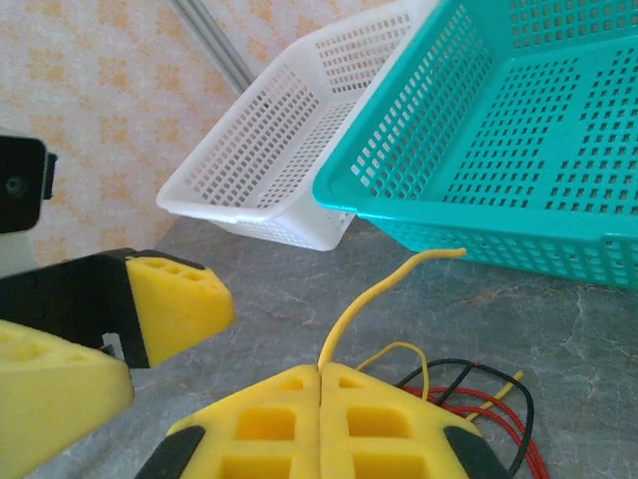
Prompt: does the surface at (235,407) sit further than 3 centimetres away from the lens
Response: yep

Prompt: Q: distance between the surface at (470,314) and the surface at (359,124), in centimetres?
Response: About 17.9 centimetres apart.

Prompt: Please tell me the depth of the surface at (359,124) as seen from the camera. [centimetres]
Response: 33.5 centimetres, roughly.

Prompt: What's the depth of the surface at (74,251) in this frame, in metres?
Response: Estimated at 0.642 metres.

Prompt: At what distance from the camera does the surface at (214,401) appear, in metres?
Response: 0.366 metres from the camera.

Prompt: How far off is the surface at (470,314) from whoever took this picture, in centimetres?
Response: Maybe 28.9 centimetres.

